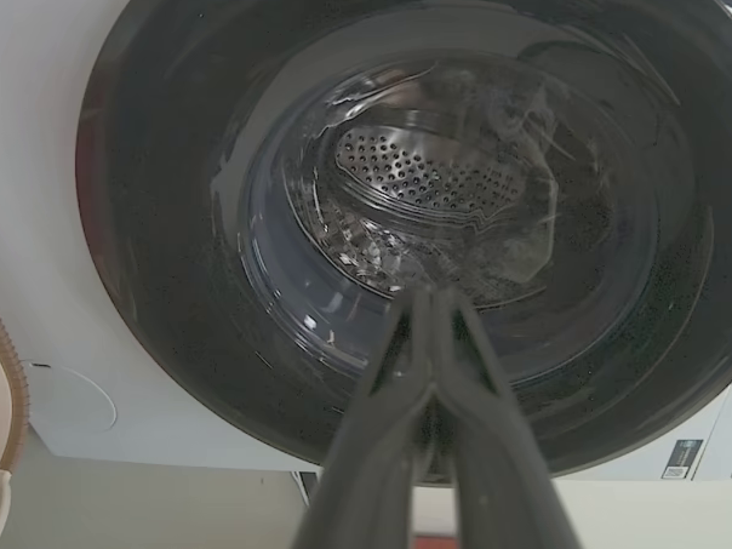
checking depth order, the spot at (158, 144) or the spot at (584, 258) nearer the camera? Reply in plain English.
Of the two, the spot at (158, 144) and the spot at (584, 258), the one nearest the camera is the spot at (158, 144).
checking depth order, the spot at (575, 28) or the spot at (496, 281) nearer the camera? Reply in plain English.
Of the two, the spot at (575, 28) and the spot at (496, 281), the one nearest the camera is the spot at (575, 28).
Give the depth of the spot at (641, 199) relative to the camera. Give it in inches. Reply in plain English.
The range from the camera to the spot at (641, 199) is 15.9 in.
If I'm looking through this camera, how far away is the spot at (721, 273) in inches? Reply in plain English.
The spot at (721, 273) is at a depth of 16.2 in.
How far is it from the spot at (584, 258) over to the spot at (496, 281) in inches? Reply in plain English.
The distance from the spot at (584, 258) to the spot at (496, 281) is 3.0 in.
